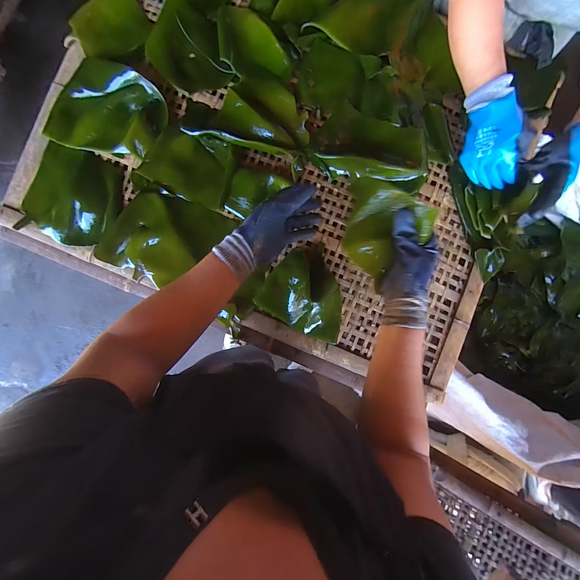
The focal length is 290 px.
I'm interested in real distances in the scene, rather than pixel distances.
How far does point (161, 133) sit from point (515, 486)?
5.055 feet

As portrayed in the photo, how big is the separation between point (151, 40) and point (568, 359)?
5.929 ft

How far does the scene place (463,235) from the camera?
626 mm

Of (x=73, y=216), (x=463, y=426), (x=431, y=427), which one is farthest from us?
(x=431, y=427)

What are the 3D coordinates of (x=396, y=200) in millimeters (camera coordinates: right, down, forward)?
(163, -137, 436)

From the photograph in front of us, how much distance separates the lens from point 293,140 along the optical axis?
1.949 ft

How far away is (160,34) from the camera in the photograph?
1.952 ft

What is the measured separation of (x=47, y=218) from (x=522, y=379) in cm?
170.3

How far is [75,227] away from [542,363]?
67.48 inches

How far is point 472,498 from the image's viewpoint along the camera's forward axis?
73.9 centimetres

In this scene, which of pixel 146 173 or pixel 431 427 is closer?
pixel 146 173

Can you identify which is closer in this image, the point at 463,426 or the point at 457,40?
the point at 457,40

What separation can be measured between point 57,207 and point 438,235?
79.9 centimetres

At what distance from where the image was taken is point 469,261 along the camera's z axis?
632 millimetres

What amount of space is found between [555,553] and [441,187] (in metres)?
0.990

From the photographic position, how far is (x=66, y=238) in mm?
589

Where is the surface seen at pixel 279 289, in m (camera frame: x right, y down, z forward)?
(-0.021, 0.000, 0.579)

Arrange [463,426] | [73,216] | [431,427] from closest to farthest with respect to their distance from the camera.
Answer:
1. [73,216]
2. [463,426]
3. [431,427]

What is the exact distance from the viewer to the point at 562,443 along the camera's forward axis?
3.285 ft

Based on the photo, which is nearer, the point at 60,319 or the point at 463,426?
the point at 463,426

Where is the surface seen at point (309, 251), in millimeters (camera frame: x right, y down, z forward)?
(39, -79, 583)

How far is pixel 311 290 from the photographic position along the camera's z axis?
56.2cm

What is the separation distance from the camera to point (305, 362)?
0.630 meters
